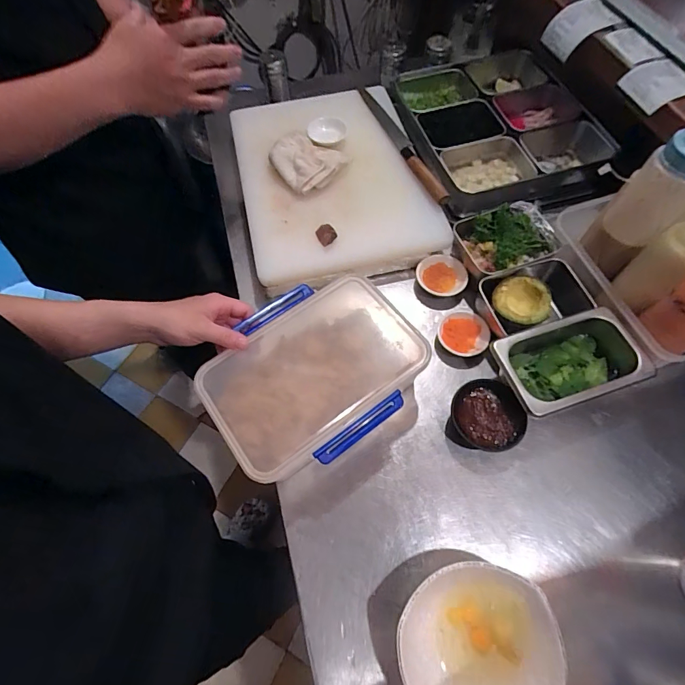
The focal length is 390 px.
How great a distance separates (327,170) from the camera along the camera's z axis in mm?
625

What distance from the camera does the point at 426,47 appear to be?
82.2cm

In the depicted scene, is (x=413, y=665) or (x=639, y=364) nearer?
(x=413, y=665)

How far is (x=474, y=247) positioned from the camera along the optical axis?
600 millimetres

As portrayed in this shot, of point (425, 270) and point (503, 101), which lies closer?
point (425, 270)

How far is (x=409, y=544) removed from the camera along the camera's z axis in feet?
1.472

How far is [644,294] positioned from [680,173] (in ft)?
0.471

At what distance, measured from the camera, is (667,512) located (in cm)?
45.9

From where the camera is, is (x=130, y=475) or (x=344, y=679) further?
(x=344, y=679)

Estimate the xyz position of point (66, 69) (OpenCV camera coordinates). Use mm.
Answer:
(-296, -293, 421)

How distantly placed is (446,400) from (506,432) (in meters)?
0.082

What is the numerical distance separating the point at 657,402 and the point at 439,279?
337 millimetres

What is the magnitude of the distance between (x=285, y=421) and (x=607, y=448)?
0.412 meters

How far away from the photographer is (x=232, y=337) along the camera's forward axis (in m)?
0.463

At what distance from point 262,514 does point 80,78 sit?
113.5cm

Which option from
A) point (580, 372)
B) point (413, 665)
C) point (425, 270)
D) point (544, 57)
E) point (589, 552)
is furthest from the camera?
point (544, 57)

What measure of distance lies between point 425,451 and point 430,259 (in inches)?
11.48

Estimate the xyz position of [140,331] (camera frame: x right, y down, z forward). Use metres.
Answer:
(-0.232, -0.012, 0.449)

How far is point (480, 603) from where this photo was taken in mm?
398

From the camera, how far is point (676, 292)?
44.7cm

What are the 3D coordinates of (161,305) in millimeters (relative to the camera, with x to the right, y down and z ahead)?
(-211, -43, 456)

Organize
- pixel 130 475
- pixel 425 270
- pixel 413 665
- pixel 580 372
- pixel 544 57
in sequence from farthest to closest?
pixel 544 57
pixel 425 270
pixel 580 372
pixel 413 665
pixel 130 475

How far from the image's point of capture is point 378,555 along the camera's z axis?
0.446m
